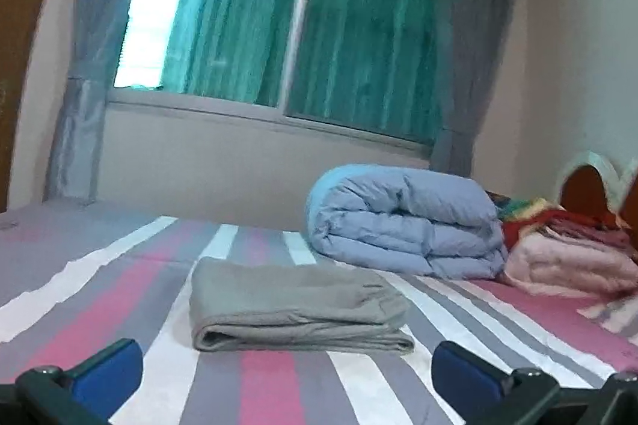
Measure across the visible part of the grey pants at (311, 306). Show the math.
True size ≈ 28.8 cm
Edges: (189, 304), (411, 308)
Apparent size = sqrt((411 - 189)^2 + (308 - 304)^2) = 222 px
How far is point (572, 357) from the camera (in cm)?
58.9
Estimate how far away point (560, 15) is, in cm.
167.9
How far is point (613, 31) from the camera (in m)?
1.336
